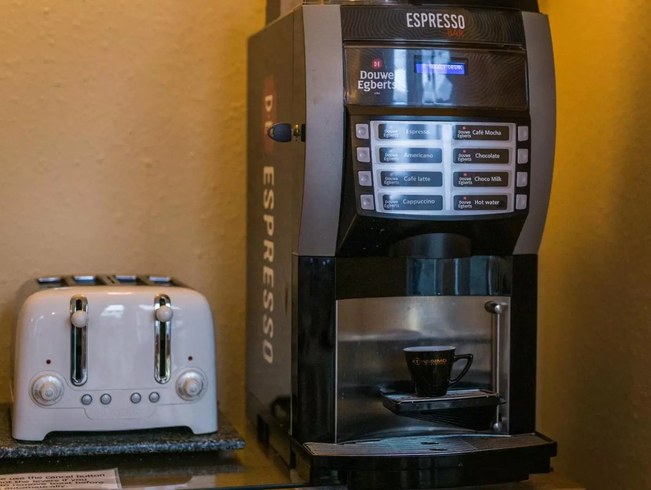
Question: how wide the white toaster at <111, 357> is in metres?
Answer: 0.28 m

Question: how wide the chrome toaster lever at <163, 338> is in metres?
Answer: 0.02 m

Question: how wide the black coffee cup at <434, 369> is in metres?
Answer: 0.07 m

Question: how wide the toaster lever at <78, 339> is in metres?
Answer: 0.02 m

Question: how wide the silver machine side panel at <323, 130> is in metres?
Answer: 0.05 m

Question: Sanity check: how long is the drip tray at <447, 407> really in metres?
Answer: 0.17 m

